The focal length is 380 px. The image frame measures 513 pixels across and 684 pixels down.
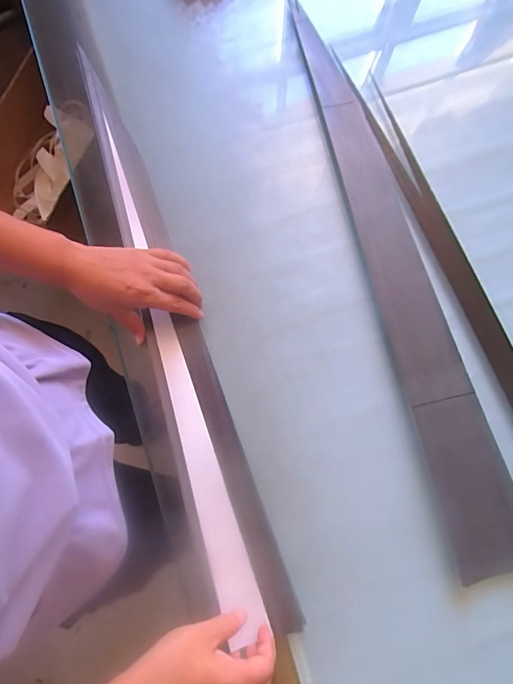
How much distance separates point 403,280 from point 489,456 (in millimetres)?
237

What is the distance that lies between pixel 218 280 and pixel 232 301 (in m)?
0.03

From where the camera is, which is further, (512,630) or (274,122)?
(274,122)

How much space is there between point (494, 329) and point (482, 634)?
1.192ft

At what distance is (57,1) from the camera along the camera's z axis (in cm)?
62.1

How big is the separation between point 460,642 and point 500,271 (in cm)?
45.6

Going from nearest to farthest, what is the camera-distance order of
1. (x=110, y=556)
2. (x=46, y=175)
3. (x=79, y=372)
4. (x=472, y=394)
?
(x=110, y=556), (x=79, y=372), (x=472, y=394), (x=46, y=175)

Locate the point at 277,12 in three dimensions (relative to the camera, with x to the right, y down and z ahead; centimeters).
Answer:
(3.1, -49.1, 56.3)

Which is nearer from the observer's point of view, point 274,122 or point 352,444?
point 352,444

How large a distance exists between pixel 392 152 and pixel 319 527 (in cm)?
51.3

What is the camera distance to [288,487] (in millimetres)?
463

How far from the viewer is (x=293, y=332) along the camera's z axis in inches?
19.27

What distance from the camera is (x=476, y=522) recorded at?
441 millimetres

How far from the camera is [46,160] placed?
999mm

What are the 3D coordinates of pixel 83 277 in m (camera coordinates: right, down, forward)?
(-0.184, -0.068, 0.402)

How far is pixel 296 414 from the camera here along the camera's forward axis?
472 millimetres

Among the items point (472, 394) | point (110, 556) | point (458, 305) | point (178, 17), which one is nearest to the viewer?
point (110, 556)

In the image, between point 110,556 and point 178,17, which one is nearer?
point 110,556

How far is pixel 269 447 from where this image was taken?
1.538 feet

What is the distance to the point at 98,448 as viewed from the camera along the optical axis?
38.5 cm

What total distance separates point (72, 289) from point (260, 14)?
50.2 cm

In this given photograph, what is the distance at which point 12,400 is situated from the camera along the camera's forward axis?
0.28 m

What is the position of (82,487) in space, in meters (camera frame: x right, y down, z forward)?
(-0.165, 0.138, 0.359)
